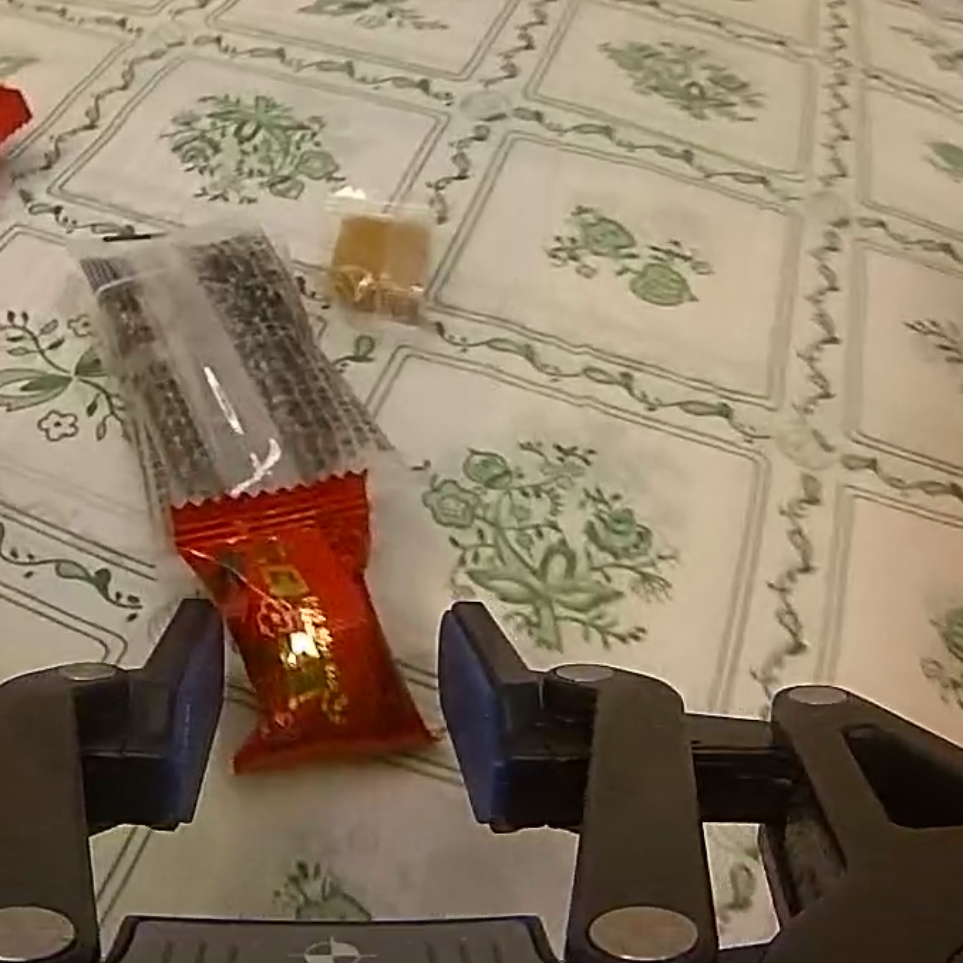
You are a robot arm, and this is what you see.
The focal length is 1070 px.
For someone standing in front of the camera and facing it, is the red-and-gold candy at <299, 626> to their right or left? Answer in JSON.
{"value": "right"}
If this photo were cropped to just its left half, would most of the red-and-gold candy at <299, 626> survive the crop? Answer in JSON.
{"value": "yes"}
